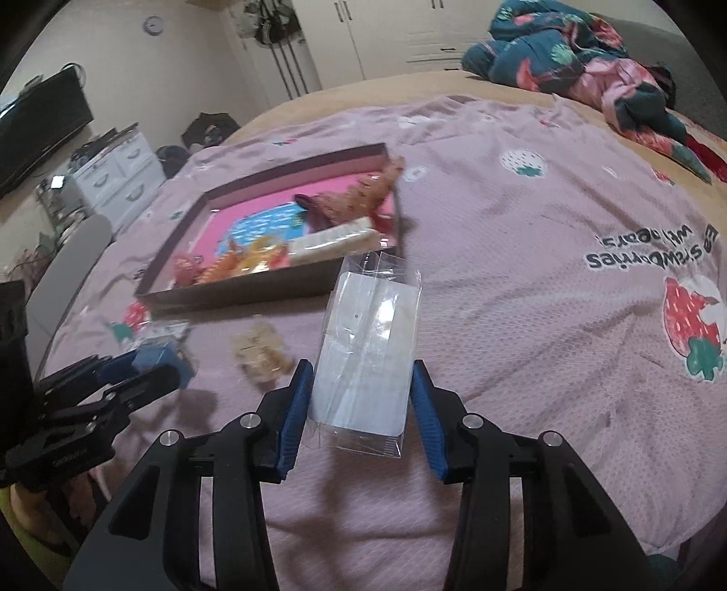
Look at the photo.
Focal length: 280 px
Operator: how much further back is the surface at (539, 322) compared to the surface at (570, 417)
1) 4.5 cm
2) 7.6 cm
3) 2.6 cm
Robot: 1
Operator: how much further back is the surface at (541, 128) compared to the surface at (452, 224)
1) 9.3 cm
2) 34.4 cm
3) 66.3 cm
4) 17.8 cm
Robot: 1
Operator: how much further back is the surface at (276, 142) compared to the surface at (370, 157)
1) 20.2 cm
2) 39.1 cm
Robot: 1
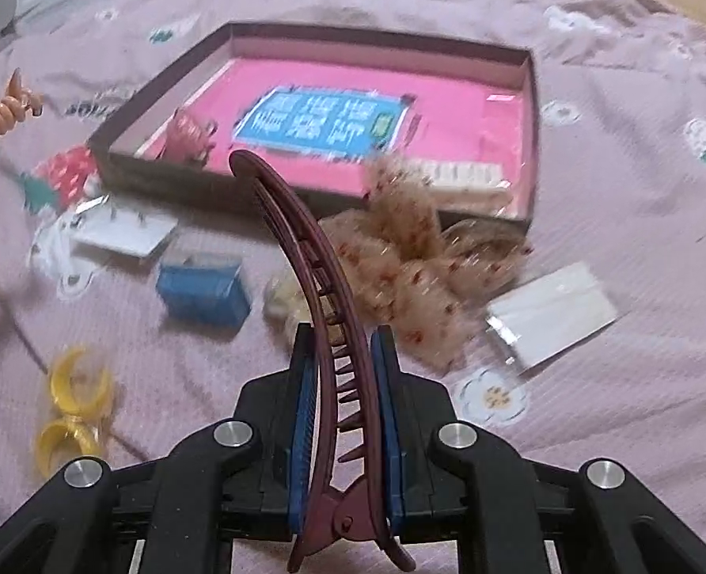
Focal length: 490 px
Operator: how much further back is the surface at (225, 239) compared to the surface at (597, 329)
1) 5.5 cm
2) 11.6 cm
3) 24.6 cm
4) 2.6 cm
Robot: 1
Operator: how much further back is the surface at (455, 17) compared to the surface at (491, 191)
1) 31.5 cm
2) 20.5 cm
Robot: 2
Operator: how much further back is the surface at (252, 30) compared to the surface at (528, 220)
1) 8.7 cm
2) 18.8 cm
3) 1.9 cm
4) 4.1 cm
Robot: 2
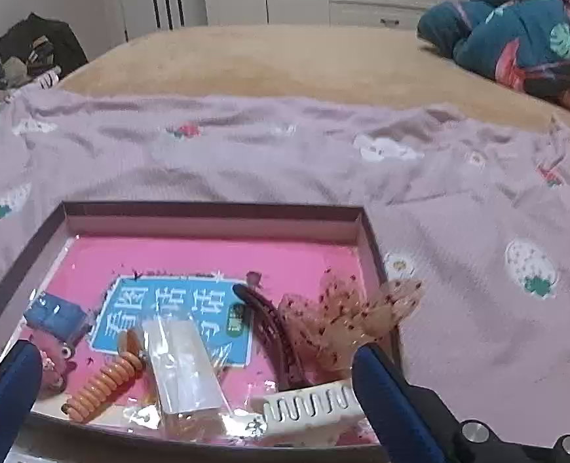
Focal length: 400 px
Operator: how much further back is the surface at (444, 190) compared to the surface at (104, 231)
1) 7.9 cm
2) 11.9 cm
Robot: 1
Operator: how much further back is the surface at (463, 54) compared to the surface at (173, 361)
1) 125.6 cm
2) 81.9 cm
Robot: 2
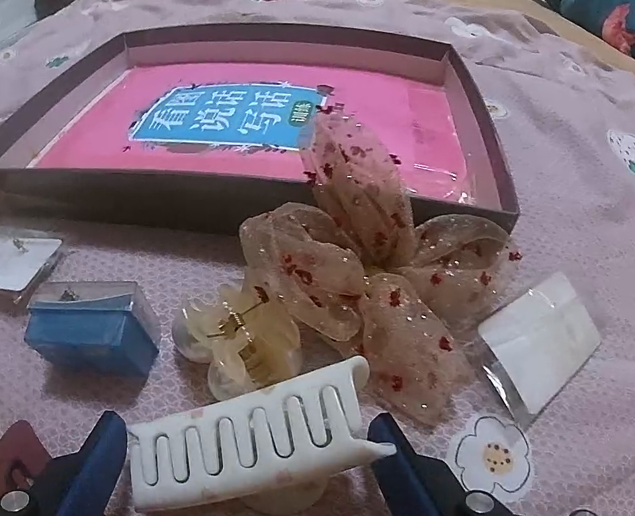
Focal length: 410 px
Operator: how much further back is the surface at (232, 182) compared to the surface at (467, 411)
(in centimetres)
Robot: 2.6 cm
